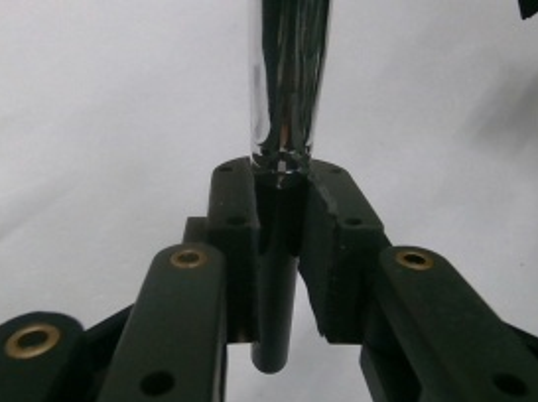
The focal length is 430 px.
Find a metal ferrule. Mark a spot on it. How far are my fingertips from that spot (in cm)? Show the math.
Where the fingertips would meet: at (271, 218), depth ≈ 10.8 cm
Metal ferrule: at (288, 28), depth ≈ 8.1 cm
Forward = object depth - fingertip depth = 8.1 - 10.8 = -2.7 cm
Right of the fingertips ≈ 0.2 cm
Down from the fingertips ≈ -3.5 cm
Straight-line distance = √(forward² + right² + down²) = √((-2.7)² + 0.2² + (-3.5)²) = 4.4 cm
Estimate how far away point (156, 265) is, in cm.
7.4
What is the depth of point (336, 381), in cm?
17.5
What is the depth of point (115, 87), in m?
0.249
